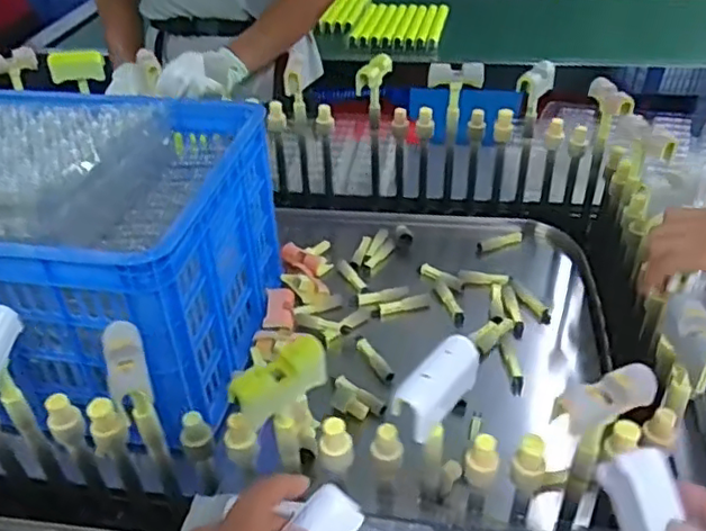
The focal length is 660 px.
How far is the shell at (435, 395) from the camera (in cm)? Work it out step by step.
Endpoints: (465, 336), (395, 416)
Real size ≈ 7.7 cm
Size in the image = √((465 − 395)² + (416 − 336)²) = 106 px
Distance from the camera = focal length × real size / size in the image = 660 × 7.7 / 106 = 47.9 cm
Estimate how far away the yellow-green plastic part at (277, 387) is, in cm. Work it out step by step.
Endpoints: (239, 409), (323, 348)
Real size ≈ 7.8 cm
Size in the image = √((323 − 239)² + (409 − 348)²) = 104 px
Distance from the camera = focal length × real size / size in the image = 660 × 7.8 / 104 = 49.5 cm
